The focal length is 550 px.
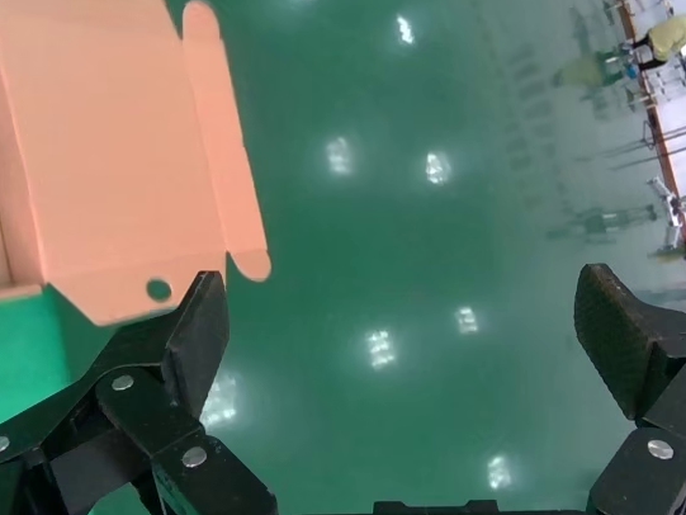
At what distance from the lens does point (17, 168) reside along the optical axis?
0.456 meters

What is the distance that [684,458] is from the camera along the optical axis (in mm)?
76

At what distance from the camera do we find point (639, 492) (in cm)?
7.1

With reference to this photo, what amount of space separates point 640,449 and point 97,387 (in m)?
0.091

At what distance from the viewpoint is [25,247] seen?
1.498 feet

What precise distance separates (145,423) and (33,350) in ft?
1.444

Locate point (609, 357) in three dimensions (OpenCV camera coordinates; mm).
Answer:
(63, 23, 127)

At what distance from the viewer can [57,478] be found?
3.62 inches

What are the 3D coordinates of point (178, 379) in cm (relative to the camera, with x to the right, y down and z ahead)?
(-3.3, 2.5, 11.4)

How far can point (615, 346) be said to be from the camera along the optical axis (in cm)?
12.4

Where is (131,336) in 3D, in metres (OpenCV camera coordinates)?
(-0.044, 0.017, 0.118)

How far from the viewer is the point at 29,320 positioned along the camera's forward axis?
470mm

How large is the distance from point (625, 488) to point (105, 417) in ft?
0.276

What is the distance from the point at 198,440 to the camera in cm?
8.7

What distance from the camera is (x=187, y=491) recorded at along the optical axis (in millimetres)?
77

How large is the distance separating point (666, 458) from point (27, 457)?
9.6 centimetres
